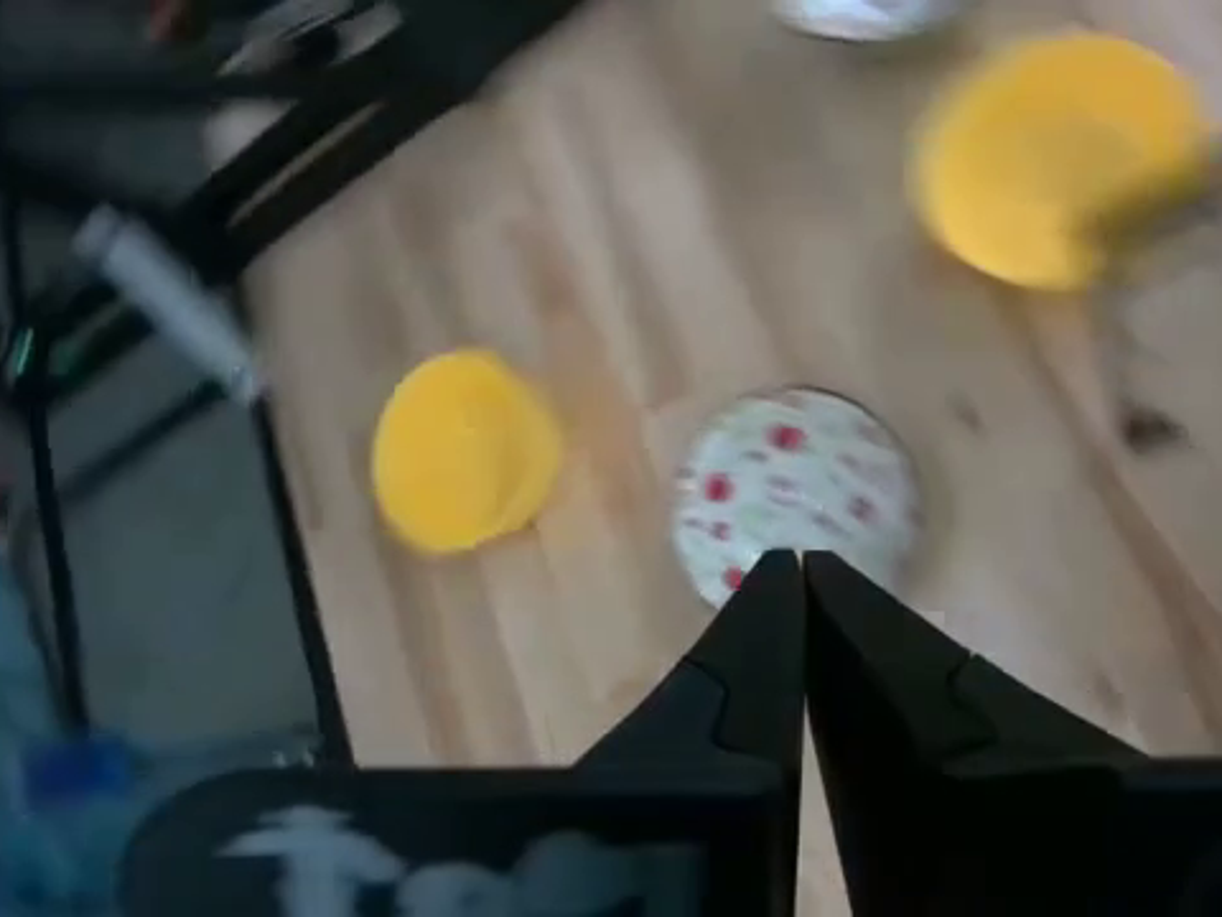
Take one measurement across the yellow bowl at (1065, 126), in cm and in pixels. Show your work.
Physical size ≈ 9.2 cm
Edges: (974, 73), (1108, 205)
Size in the image = √((1108 - 974)² + (205 - 73)²) = 188 px
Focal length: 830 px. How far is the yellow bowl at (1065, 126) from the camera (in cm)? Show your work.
Depth = focal length · physical size / size in the image = 830 · 9.2 / 188 = 40.6 cm
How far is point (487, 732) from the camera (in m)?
0.505
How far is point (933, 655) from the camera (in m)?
0.075
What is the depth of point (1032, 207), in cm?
40.7
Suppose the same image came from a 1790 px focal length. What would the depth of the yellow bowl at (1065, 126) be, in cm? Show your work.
Depth = focal length · physical size / size in the image = 1790 · 9.2 / 188 = 87.6 cm
